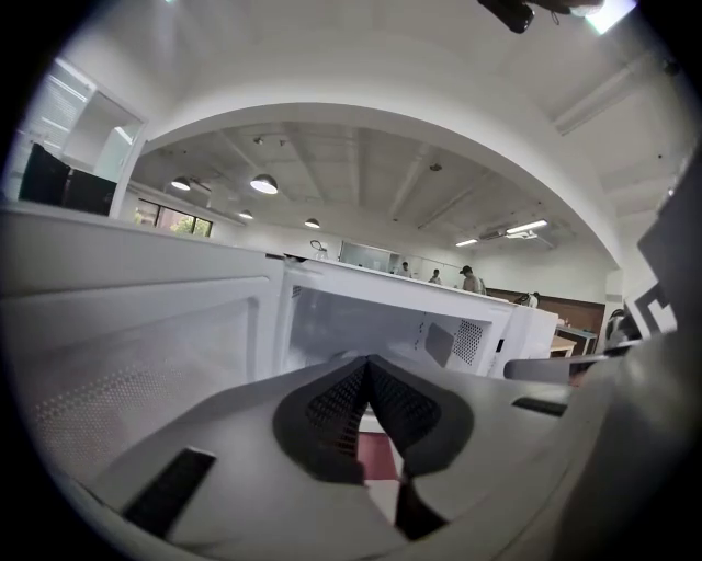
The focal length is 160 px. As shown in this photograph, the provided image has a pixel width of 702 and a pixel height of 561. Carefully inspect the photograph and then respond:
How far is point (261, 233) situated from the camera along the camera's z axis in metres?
4.58

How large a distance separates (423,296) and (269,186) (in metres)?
3.08

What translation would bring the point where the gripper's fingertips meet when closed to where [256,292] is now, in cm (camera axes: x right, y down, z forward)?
(-9.3, -4.0, 1.3)

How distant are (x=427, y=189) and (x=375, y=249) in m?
2.12

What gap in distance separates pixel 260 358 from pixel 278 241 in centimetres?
515.1

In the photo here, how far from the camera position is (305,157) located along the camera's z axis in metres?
2.56

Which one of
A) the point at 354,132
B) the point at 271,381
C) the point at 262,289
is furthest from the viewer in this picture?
the point at 354,132

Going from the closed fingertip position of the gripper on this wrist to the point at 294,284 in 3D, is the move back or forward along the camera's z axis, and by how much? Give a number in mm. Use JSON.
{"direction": "forward", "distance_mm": 70}

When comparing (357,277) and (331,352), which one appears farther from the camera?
(331,352)

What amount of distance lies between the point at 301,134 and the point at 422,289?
3026mm

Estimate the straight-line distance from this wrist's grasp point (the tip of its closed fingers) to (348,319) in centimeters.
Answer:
34.1

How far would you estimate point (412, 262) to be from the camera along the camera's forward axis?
4.47 meters

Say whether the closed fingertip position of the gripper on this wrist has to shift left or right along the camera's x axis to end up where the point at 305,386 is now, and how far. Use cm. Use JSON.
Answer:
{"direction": "left", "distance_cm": 3.3}

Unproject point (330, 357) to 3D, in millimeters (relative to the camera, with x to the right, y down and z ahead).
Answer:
(-63, 179, 335)

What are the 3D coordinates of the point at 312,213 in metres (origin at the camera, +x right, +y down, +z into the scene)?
(-1.373, -1.820, 4.504)

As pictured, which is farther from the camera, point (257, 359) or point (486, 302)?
point (486, 302)

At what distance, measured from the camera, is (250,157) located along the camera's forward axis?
2.48 metres

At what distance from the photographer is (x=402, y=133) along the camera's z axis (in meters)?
1.02

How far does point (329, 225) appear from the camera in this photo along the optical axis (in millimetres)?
4523

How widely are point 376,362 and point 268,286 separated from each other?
0.11 m

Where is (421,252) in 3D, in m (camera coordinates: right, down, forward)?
(1.765, -0.664, 4.508)

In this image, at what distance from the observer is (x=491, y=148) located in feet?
2.85

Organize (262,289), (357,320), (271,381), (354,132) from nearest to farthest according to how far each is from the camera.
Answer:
(271,381) < (262,289) < (357,320) < (354,132)

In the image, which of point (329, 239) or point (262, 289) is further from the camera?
point (329, 239)

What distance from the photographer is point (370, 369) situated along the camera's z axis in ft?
0.32

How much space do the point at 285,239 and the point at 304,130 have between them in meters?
3.18

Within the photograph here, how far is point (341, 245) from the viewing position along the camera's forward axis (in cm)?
452.8
